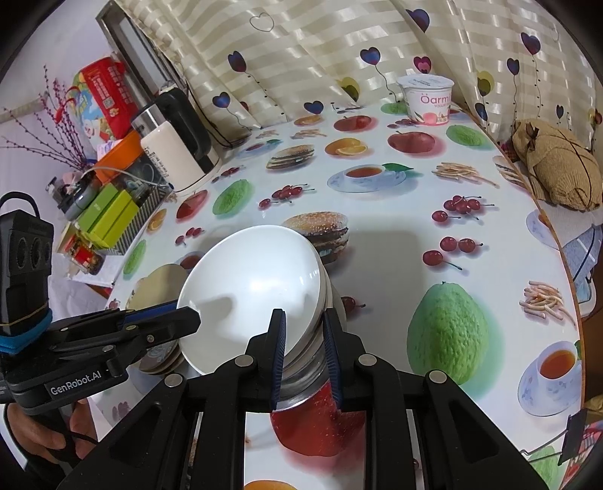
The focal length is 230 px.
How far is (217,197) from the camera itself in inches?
16.28

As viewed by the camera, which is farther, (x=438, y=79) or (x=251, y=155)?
(x=251, y=155)

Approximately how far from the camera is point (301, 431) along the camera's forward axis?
15.0cm

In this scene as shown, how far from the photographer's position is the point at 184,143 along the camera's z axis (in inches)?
16.15

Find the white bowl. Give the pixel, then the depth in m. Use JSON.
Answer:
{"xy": [260, 279], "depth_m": 0.184}

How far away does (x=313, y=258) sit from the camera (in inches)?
5.48

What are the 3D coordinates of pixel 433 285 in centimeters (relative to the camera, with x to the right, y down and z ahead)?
(12.0, 2.7, 18.4)

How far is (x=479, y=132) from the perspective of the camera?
285 millimetres

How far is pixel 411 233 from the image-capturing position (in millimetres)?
225

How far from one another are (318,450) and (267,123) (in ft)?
2.271

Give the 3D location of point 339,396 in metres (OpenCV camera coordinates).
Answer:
(0.013, 0.048, 0.068)

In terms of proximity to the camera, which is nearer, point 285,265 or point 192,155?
point 285,265

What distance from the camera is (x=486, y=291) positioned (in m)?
0.158

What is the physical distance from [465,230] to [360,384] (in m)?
0.214

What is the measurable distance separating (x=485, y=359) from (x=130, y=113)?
0.920m

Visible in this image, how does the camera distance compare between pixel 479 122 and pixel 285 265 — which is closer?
pixel 285 265

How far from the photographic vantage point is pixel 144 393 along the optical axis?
215mm

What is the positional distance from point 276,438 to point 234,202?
0.346m
